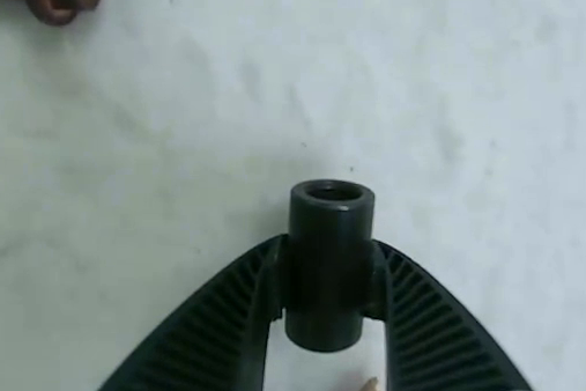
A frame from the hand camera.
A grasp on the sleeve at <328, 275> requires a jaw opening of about twenty millimetres.
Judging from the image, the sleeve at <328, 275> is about thirty-nine millimetres long.
